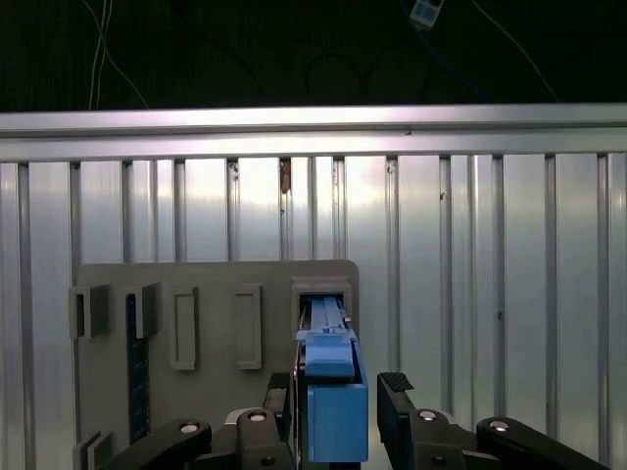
Question: From this vantage point, how far off is the disk seen at 331,416 (cm)?
Answer: 13.3

Question: From this vantage point, how far off is pixel 545,444 (cm)?
Answer: 10.0

Question: From this vantage point, how far off is pixel 346,69 (cm)?
Answer: 112.4

Question: From this vantage point, how far off is pixel 429,206 (cm)?
Answer: 29.4

Question: From this vantage point, how far off is pixel 515,446 (cm)?
Answer: 10.0

Question: From this vantage point, how far off is pixel 36,346 (cm)?
Answer: 29.4

